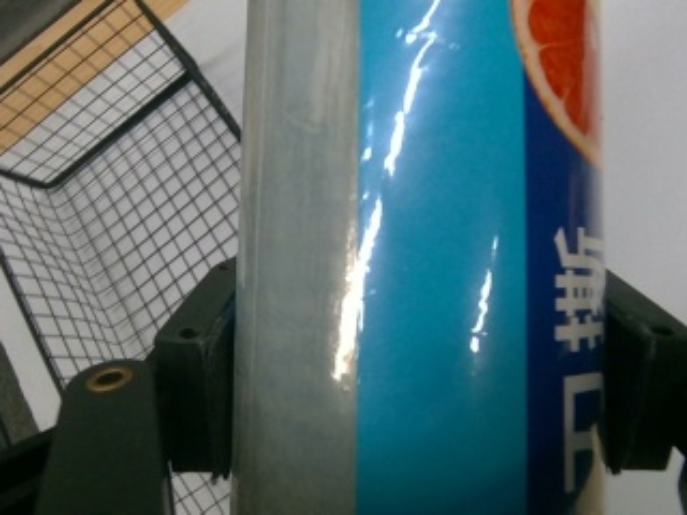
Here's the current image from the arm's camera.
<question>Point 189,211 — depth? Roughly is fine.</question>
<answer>That's 31 cm.</answer>
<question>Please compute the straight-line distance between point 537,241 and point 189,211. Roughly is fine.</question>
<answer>Roughly 29 cm.</answer>
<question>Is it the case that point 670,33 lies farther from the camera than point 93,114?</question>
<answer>no</answer>
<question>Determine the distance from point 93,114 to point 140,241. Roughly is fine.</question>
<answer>11 cm</answer>
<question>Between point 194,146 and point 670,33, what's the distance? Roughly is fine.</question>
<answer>The distance is about 30 cm.</answer>
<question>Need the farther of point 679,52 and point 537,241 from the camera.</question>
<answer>Point 679,52, by depth.</answer>
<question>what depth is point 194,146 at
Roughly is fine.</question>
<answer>Close to 32 cm.</answer>
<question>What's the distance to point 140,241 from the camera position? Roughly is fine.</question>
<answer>Estimated at 32 cm.</answer>
